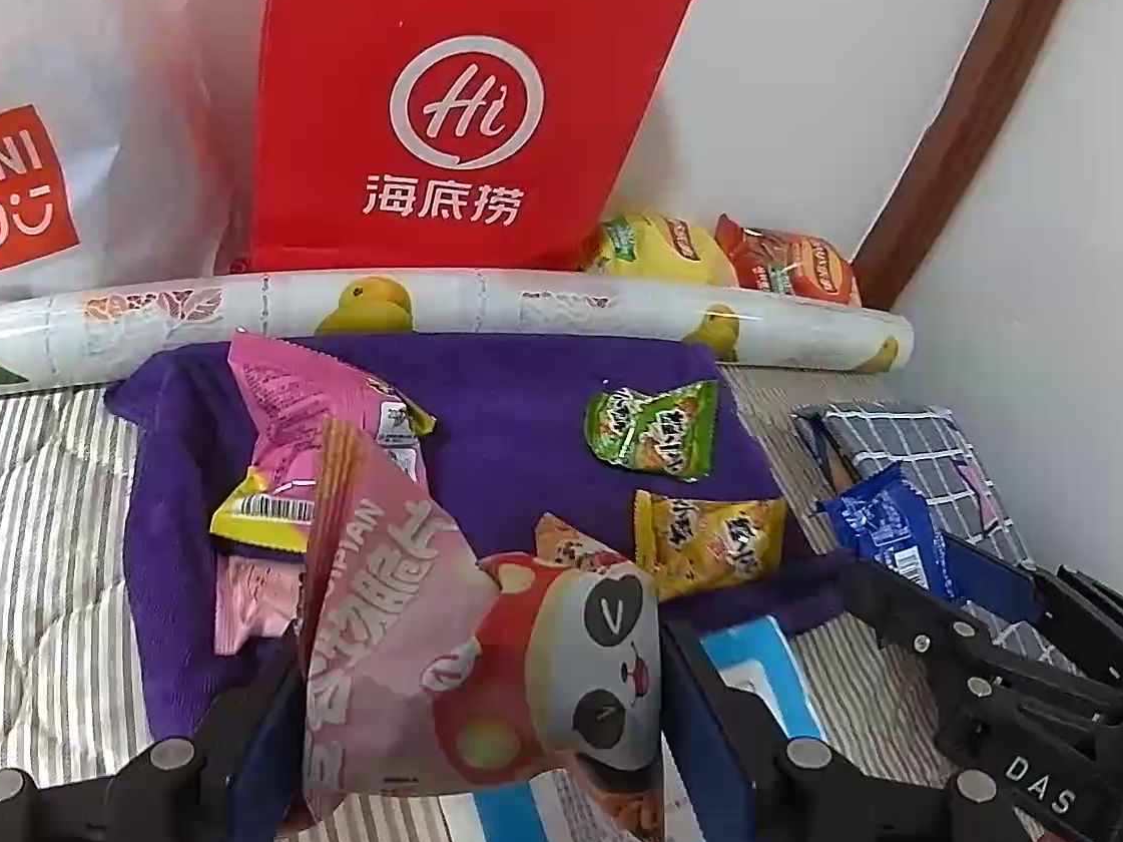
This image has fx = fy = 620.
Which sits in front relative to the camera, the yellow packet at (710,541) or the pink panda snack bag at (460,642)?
The closer one is the pink panda snack bag.
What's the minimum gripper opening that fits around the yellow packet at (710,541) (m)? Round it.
roughly 0.05 m
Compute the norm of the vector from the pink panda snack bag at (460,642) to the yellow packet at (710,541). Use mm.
Around 236 mm.
